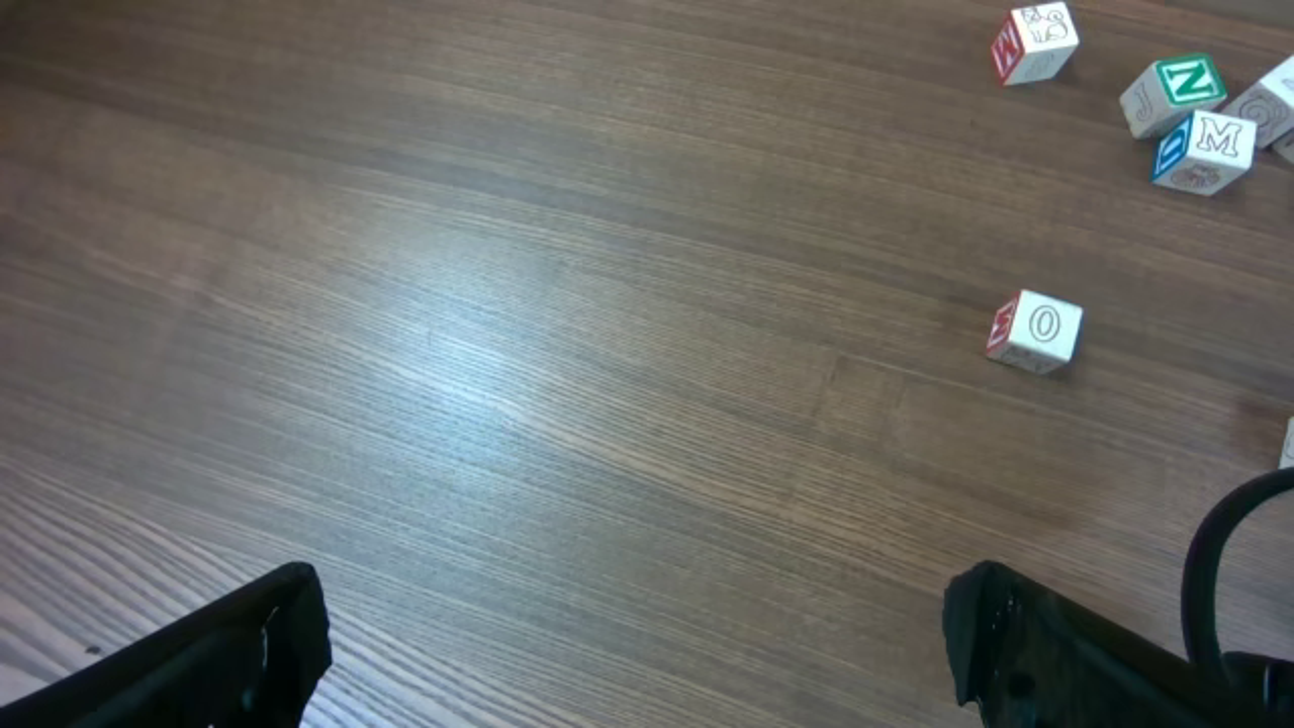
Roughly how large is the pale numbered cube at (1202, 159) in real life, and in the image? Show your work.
True size ≈ 4.1 cm
Edge pixels: (1196, 193), (1212, 114)
Apparent size = √((1212 − 1196)² + (193 − 114)²) = 81 px
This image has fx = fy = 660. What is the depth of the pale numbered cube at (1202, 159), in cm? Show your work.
Depth = focal length × true size ÷ apparent size = 660 × 4.1 ÷ 81 = 33.4 cm
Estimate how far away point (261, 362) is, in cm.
38.7
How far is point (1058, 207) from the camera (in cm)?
37.2
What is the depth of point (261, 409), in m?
0.379
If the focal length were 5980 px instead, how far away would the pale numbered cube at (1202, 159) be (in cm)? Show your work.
Depth = focal length × true size ÷ apparent size = 5980 × 4.1 ÷ 81 = 302.7 cm
